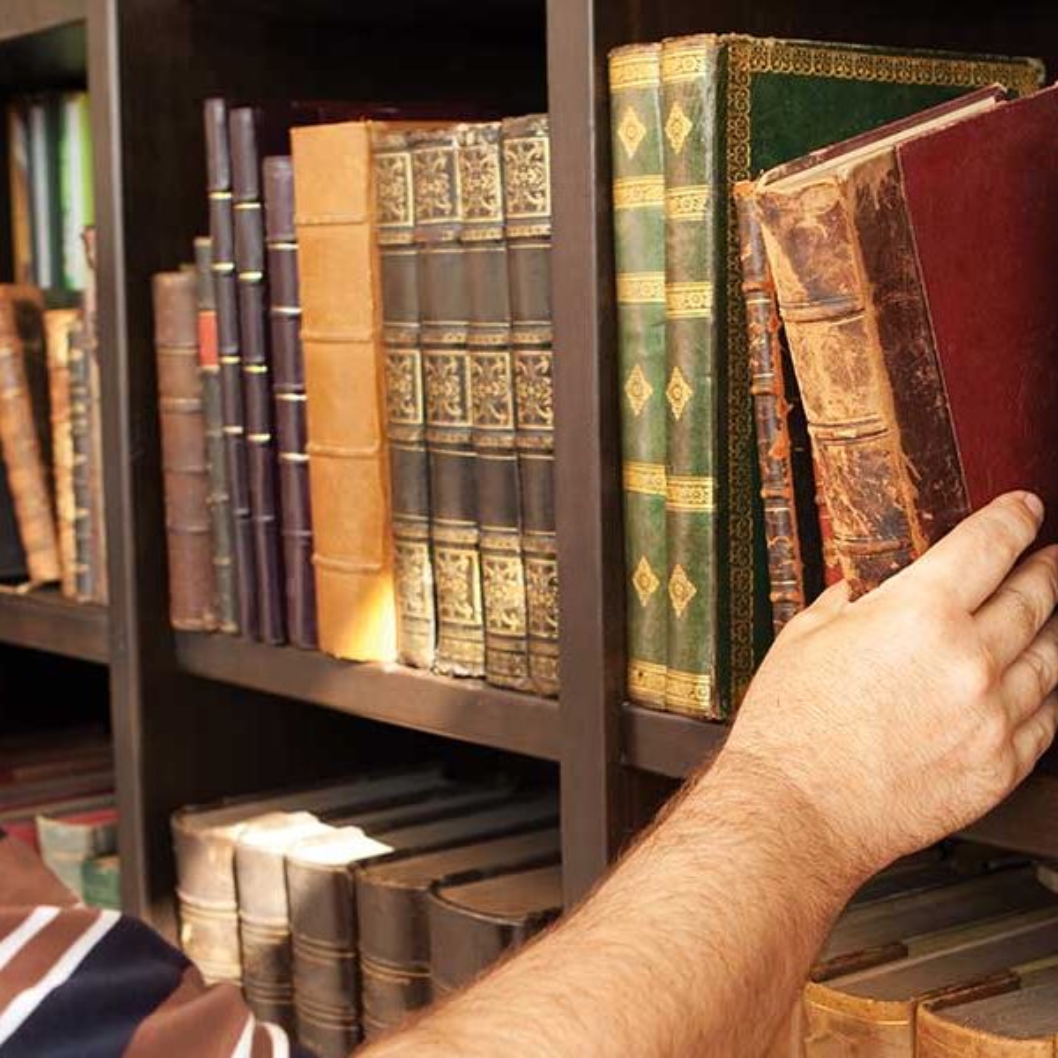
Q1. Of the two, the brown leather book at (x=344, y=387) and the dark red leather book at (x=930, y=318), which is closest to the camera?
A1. dark red leather book

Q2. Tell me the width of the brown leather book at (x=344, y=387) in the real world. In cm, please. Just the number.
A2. 3.6

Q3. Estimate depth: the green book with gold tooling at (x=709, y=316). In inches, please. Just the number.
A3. 51.0

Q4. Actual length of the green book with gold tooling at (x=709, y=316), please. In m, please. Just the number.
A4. 0.286

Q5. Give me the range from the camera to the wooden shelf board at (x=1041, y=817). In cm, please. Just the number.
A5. 121.0

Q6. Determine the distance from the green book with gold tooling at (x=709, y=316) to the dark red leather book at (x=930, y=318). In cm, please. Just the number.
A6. 15.6

